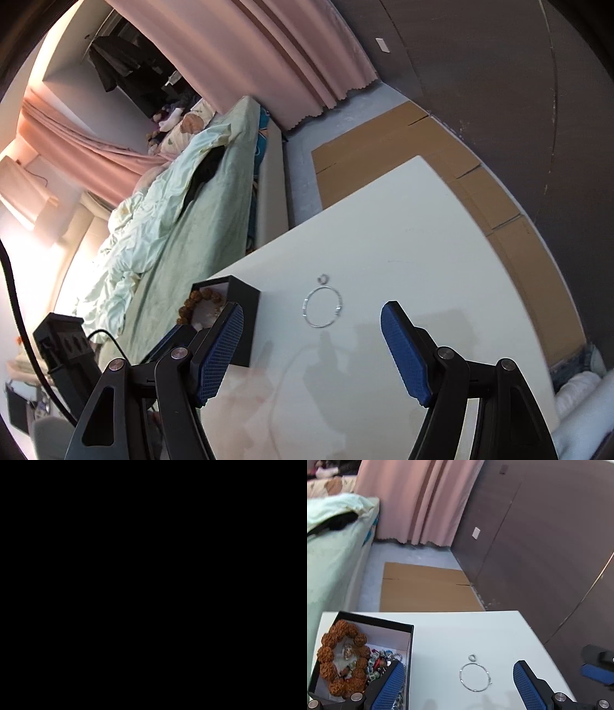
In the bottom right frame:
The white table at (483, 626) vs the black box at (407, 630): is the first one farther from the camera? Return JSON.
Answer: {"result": true}
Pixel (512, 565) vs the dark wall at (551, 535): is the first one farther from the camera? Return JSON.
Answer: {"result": true}
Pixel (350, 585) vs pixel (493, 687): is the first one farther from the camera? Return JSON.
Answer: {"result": true}
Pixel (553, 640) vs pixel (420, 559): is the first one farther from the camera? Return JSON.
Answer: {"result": false}
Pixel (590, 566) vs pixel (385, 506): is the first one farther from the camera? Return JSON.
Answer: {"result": false}
